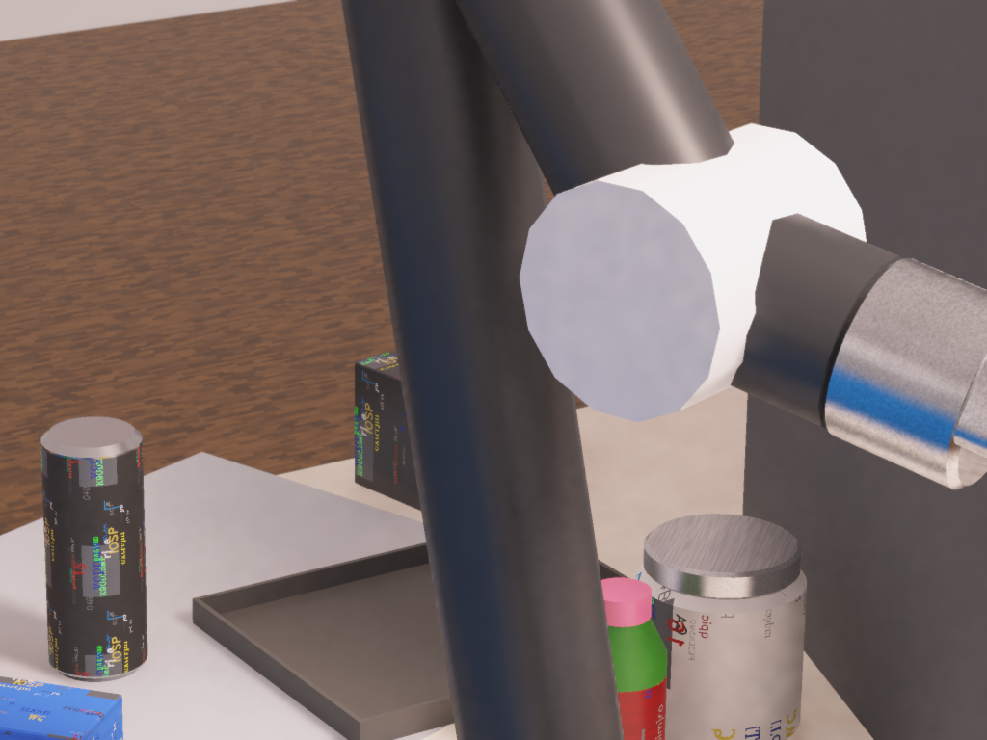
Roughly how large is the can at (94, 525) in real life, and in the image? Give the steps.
True span ~ 14.0 cm
Endpoints: (90, 417), (100, 681)
Span in pixels = sqrt((100 - 90)**2 + (681 - 417)**2) = 264 px
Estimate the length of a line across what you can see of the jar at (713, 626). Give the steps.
True span ~ 7.7 cm
Endpoints: (655, 626), (804, 626)
Span in pixels = 804 - 655 = 149 px
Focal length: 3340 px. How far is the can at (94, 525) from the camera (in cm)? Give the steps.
Depth = focal length * true span / span in pixels = 3340 * 14.0 / 264 = 177.1 cm
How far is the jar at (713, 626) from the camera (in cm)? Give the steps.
Depth = focal length * true span / span in pixels = 3340 * 7.7 / 149 = 172.6 cm
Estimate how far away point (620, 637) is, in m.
1.625
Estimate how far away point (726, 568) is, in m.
1.670
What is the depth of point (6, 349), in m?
4.975
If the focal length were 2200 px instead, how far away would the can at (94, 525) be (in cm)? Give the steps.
Depth = focal length * true span / span in pixels = 2200 * 14.0 / 264 = 116.7 cm
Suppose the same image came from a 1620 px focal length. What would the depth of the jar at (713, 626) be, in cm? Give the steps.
Depth = focal length * true span / span in pixels = 1620 * 7.7 / 149 = 83.7 cm
